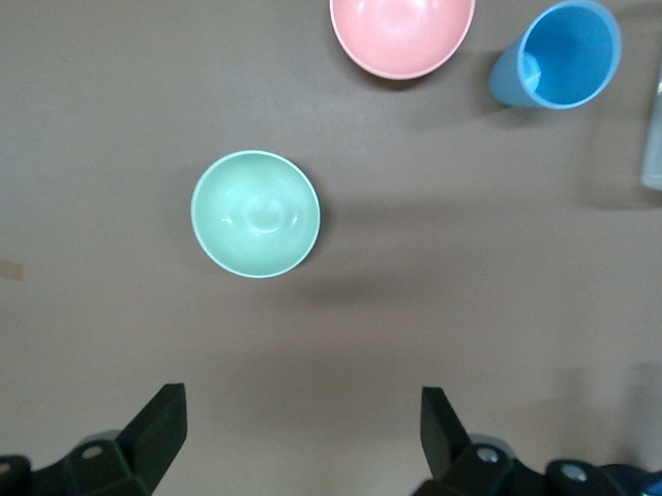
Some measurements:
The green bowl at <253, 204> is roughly 13.4 centimeters across.
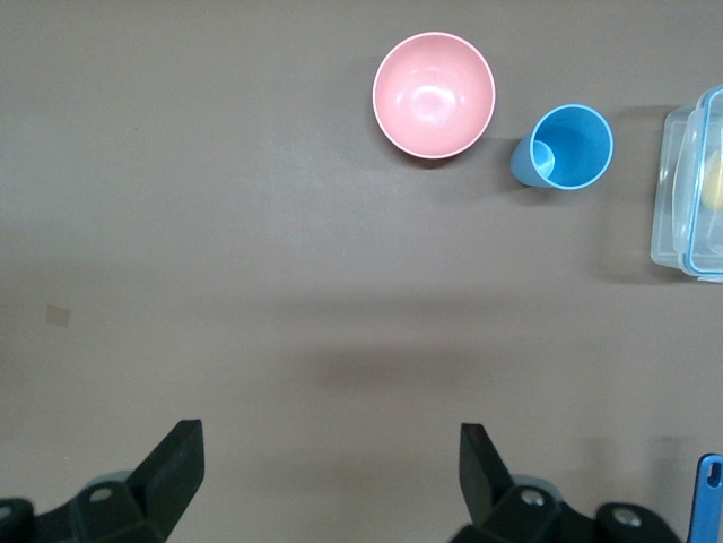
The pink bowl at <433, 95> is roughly 13.3 centimeters across.
